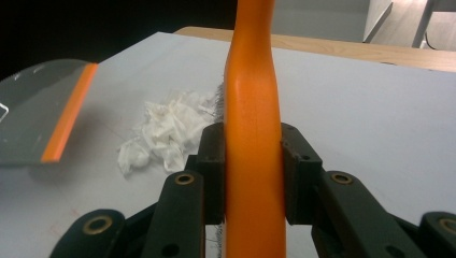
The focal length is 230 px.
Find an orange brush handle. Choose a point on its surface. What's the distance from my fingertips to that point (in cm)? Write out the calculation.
Where the fingertips would meet: pixel (246, 142), depth: about 11.2 cm
Orange brush handle: pixel (255, 205), depth: about 8.0 cm
Forward = object depth - fingertip depth = 8.0 - 11.2 = -3.2 cm
Right of the fingertips: about 0.1 cm
Down from the fingertips: about 2.0 cm
Straight-line distance = sqrt(forward^2 + right^2 + down^2) = sqrt((-3.2)^2 + 0.1^2 + 2.0^2) = 3.8 cm
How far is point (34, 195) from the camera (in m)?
0.27
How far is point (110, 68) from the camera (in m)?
0.51
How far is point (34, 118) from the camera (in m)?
0.27
